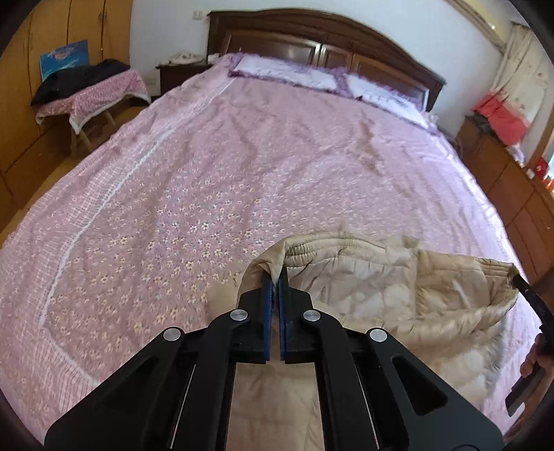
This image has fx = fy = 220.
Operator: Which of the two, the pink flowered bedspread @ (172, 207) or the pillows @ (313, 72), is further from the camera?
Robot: The pillows
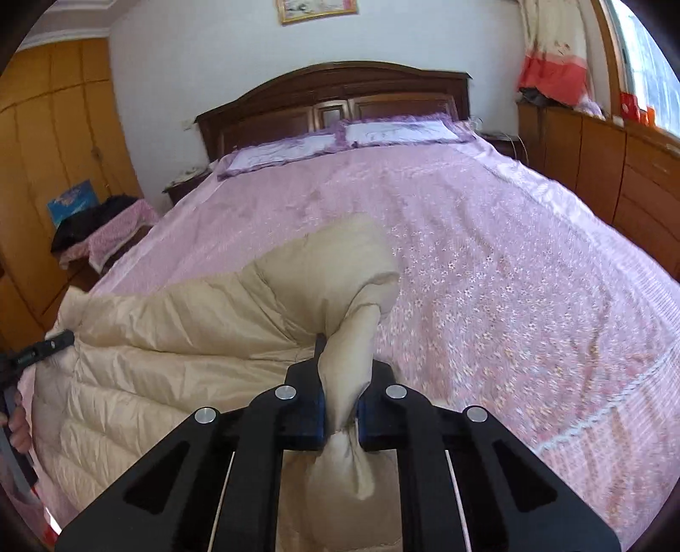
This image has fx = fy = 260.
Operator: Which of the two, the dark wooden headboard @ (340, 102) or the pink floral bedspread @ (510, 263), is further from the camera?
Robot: The dark wooden headboard
